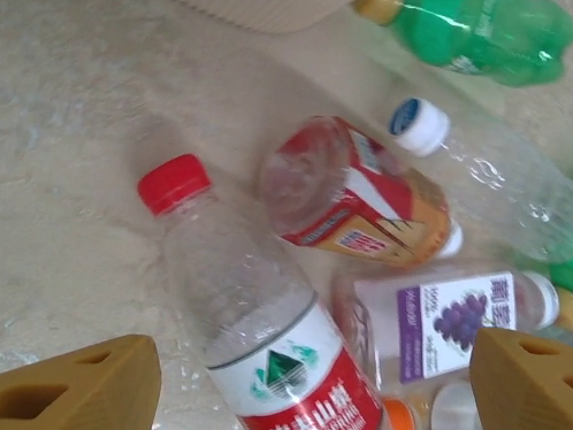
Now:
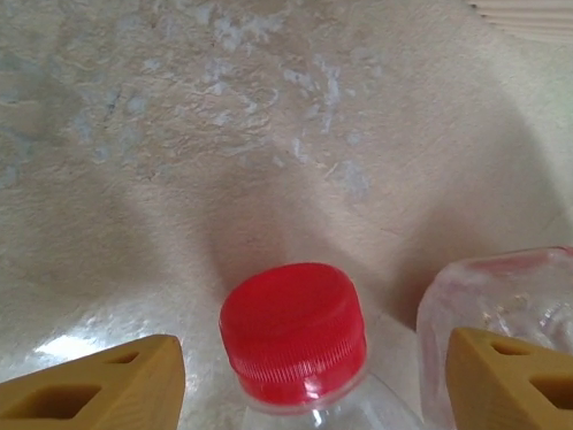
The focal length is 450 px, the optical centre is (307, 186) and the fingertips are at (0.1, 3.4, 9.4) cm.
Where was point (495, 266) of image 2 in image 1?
[288, 144]
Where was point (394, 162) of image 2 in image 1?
[225, 112]
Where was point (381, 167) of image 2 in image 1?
[218, 115]
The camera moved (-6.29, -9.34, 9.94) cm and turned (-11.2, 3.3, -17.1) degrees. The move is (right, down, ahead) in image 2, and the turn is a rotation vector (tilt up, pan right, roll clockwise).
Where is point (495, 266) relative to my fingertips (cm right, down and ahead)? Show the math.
Same point in image 1: (288, 144)
Lens distortion: small
Corrected for the turn = (288, 144) rotated by (11.2, -3.3, 17.1) degrees = (288, 46)
Shift in y = 46 - 266 = -220 px
Pixels from centre = 46 - 186 = -140 px
Depth = (focal length × move down - pixels from centre × move ahead) / shift = (450 × (-9.34) - (-140) × 9.94) / (-220) = (-4203 - (-1391.6)) / (-220) = -2811.4 / (-220) = 12.8 cm
Right of the camera = (x - centre x) × depth / focal length = (495 - 307) × 12.8 / 450 = 5.3 cm
Down from the camera = (y - centre y) × depth / focal length = (266 - 186) × 12.8 / 450 = 2.3 cm
Offset = (right, down, depth) - fingertips = (5.3, 2.3, 12.8) - (0.1, 3.4, 9.4) = (5.2, -1.1, 3.4) cm
Would closing now pinch that exact spot? no
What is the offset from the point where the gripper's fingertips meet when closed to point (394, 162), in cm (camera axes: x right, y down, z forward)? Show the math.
Same point in image 1: (225, 112)
Lens distortion: small
Corrected for the turn = (225, 112) rotated by (11.2, -3.3, 17.1) degrees = (234, -10)
Shift in y = -10 - 162 = -172 px
Pixels from centre = -10 - 186 = -196 px
Depth = (focal length × move down - pixels from centre × move ahead) / shift = (450 × (-9.34) - (-196) × 9.94) / (-172) = (-4203 - (-1948.24)) / (-172) = -2254.76 / (-172) = 13.1 cm
Right of the camera = (x - centre x) × depth / focal length = (394 - 307) × 13.1 / 450 = 2.5 cm
Down from the camera = (y - centre y) × depth / focal length = (162 - 186) × 13.1 / 450 = -0.7 cm
Offset = (right, down, depth) - fingertips = (2.5, -0.7, 13.1) - (0.1, 3.4, 9.4) = (2.4, -4.1, 3.7) cm
Would closing now pinch that exact spot? no
